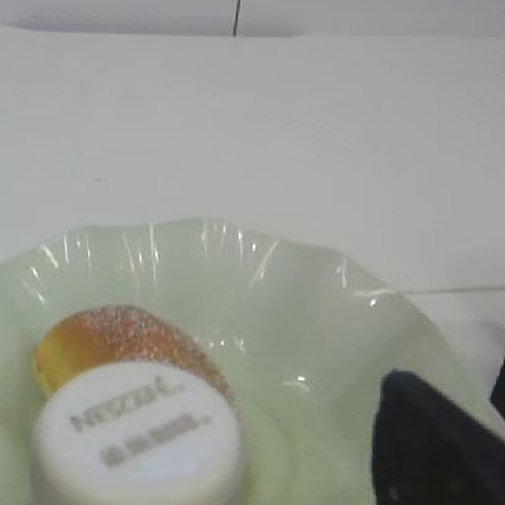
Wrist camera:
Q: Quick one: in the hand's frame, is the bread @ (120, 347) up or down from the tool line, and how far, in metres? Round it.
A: down 0.07 metres
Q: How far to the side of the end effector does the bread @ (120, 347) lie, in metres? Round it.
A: left 0.02 metres
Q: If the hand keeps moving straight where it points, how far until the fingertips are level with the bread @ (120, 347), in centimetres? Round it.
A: 15 centimetres
